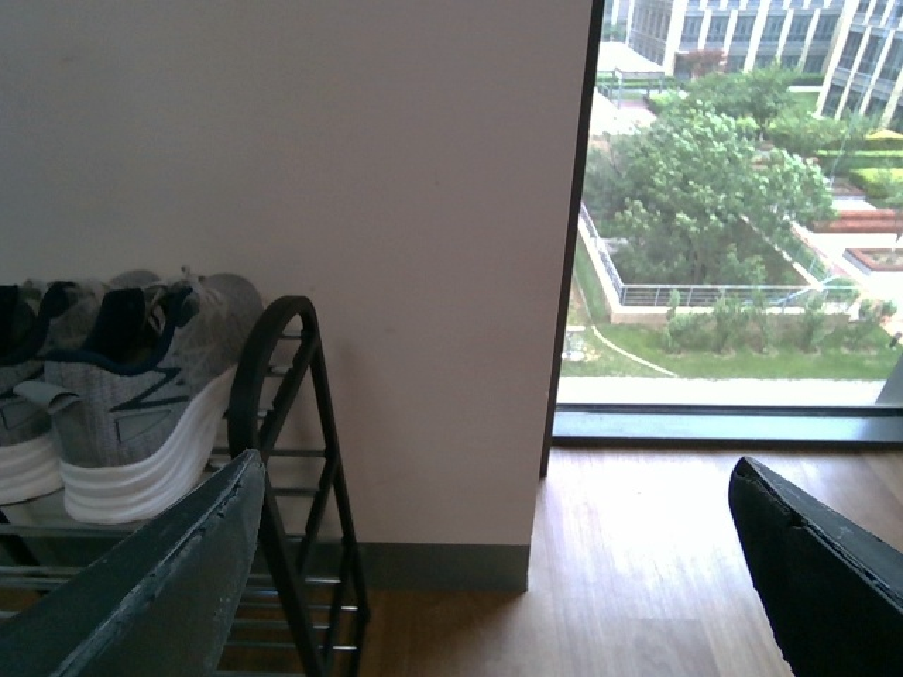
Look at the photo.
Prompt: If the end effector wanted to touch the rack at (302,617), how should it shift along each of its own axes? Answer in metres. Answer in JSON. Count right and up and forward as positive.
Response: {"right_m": -0.125, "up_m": -0.332, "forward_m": 0.195}

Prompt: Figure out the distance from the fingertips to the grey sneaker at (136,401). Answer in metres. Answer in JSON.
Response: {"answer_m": 0.319}

